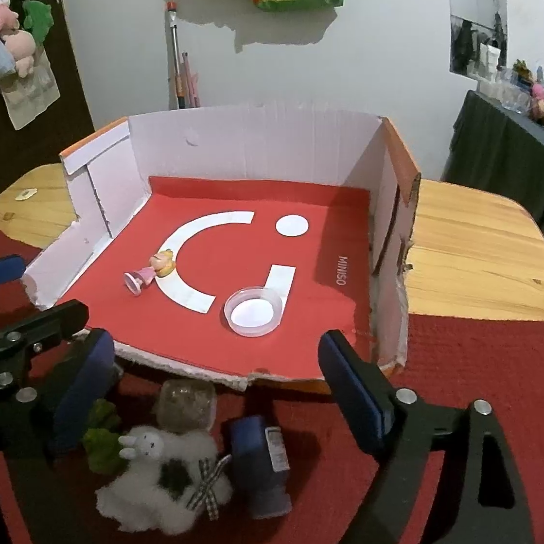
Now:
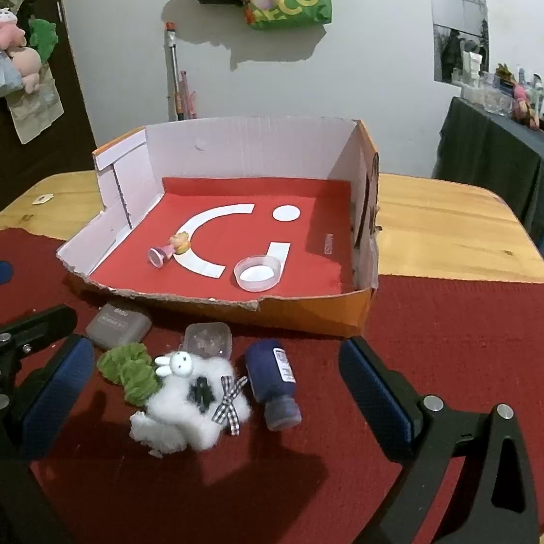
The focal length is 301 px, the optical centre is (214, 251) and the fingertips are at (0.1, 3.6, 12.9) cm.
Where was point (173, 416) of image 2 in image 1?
[141, 500]
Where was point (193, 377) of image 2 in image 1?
[163, 462]
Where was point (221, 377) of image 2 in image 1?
[199, 460]
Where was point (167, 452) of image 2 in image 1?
[138, 531]
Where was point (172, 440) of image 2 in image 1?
[142, 521]
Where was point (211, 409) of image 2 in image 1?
[185, 496]
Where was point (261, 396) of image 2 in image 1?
[245, 484]
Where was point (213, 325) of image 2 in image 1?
[195, 383]
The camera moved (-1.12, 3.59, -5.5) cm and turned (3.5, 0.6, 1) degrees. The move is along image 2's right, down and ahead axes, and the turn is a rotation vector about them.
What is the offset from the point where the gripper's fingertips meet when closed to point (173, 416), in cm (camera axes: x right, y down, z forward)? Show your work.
Same point in image 1: (141, 500)
Lens distortion: too large to triangulate
Depth ≈ 15.2 cm
Right of the camera ≈ -2.3 cm
Down from the camera ≈ 9.4 cm
Offset = (right, down, depth) - fingertips = (-2.3, 9.4, 15.2) - (0.1, 3.6, 12.9) = (-2.4, 5.8, 2.3) cm
Between the fingers? no
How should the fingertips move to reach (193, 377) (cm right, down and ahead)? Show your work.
Same point in image 1: (163, 462)
Lens distortion: too large to triangulate
Depth ≈ 16.8 cm
Right of the camera ≈ -1.3 cm
Down from the camera ≈ 7.5 cm
Offset = (right, down, depth) - fingertips = (-1.3, 7.5, 16.8) - (0.1, 3.6, 12.9) = (-1.4, 3.9, 3.9) cm
Between the fingers? no
